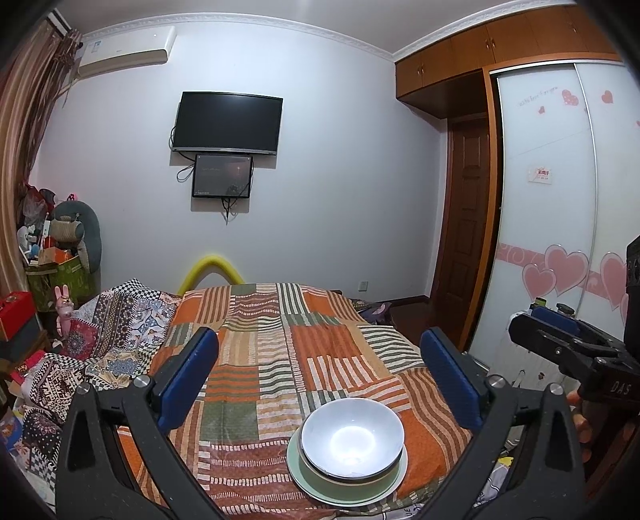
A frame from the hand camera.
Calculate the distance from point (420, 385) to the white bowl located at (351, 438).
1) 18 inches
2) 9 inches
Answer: 2)
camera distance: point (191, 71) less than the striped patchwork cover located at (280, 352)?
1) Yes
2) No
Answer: 2)
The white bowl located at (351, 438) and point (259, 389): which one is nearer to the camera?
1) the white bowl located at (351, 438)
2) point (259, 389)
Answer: 1)
